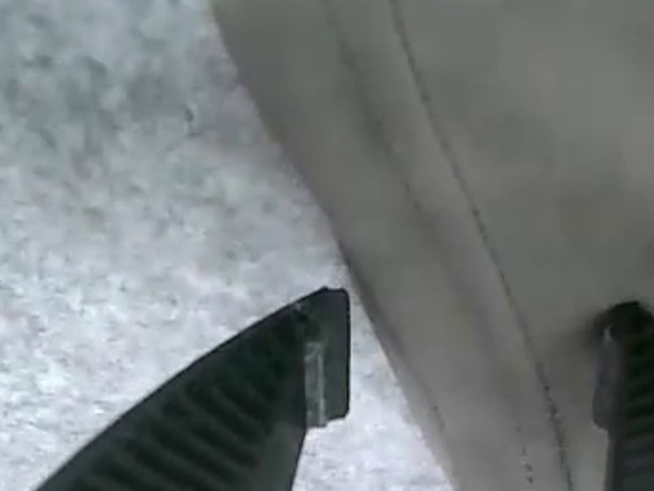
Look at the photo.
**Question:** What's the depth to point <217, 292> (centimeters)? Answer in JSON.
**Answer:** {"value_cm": 13.1}

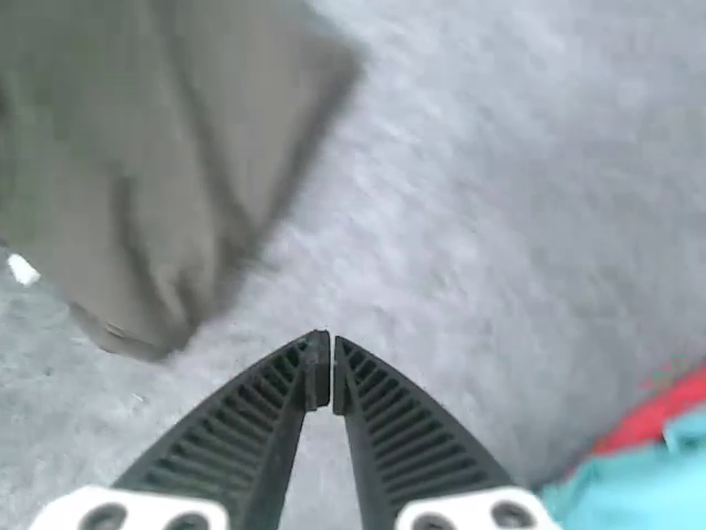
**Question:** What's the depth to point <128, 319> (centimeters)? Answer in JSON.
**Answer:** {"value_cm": 23.4}

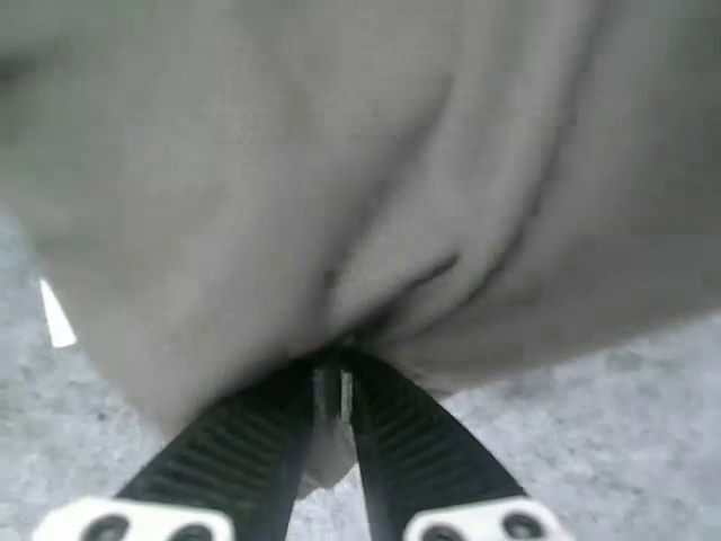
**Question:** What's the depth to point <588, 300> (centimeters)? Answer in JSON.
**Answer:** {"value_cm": 12.3}

